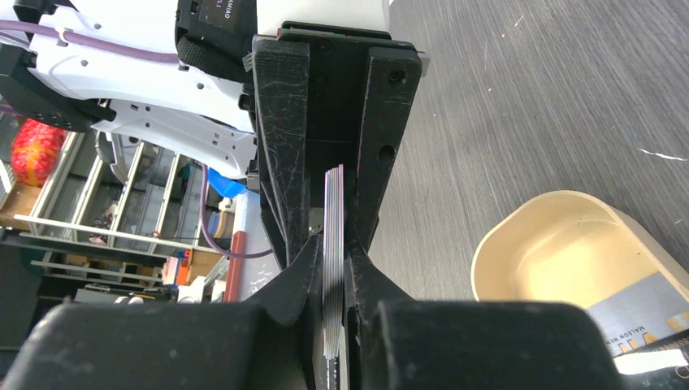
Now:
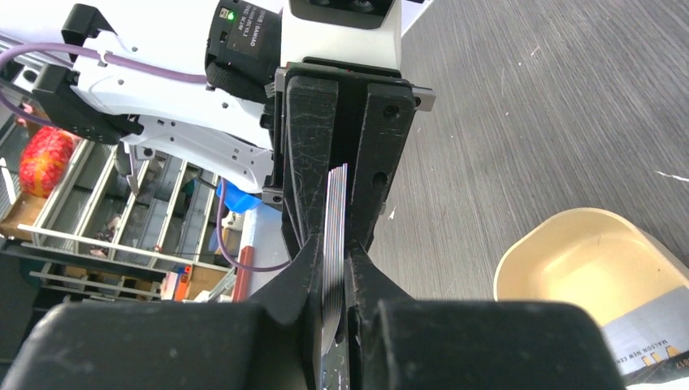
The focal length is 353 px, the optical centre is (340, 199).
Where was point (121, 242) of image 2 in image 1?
[119, 229]
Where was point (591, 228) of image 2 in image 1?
[570, 211]
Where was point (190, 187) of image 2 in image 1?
[186, 171]
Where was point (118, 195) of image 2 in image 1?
[114, 182]
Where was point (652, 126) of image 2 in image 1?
[636, 100]
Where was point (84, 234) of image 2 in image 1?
[82, 222]
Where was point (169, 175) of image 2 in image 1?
[164, 160]
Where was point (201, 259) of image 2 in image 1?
[201, 243]
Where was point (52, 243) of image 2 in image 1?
[50, 232]
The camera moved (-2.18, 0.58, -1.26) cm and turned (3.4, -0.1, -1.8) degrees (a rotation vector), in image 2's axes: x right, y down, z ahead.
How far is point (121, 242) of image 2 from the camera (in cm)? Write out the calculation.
Match in image 1: (119, 229)
Lens distortion: small
With the camera's turn undone = (119, 229) rotated by (-3.4, 0.1, 1.8) degrees = (117, 243)
Shift in x = 117 - 121 = -4 px, too small to triangulate
Estimated depth ≈ 355.5 cm
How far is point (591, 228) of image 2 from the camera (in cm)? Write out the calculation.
Match in image 1: (570, 211)
Lens distortion: small
With the camera's turn undone = (570, 211) rotated by (-3.4, 0.1, 1.8) degrees = (571, 239)
Shift in x = 571 - 591 = -20 px
Pixels from centre = 571 - 340 = 231 px
Depth = (focal length · move right - pixels from centre · move ahead) / shift = (353 · (-2.18) - 231 · (-1.26)) / (-20) = (-769.54 - (-291.06)) / (-20) = -478.48 / (-20) = 23.9 cm
